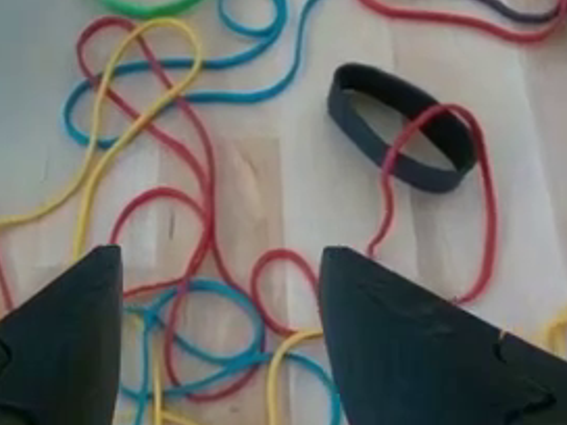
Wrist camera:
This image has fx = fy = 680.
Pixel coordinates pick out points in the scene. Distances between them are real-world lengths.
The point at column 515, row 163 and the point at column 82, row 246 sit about 15 centimeters from each other.
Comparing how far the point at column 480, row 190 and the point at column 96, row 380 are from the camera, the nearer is the point at column 96, row 380.
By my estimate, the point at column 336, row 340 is 10 centimeters from the camera.
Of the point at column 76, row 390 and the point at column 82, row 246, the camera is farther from the point at column 82, row 246.
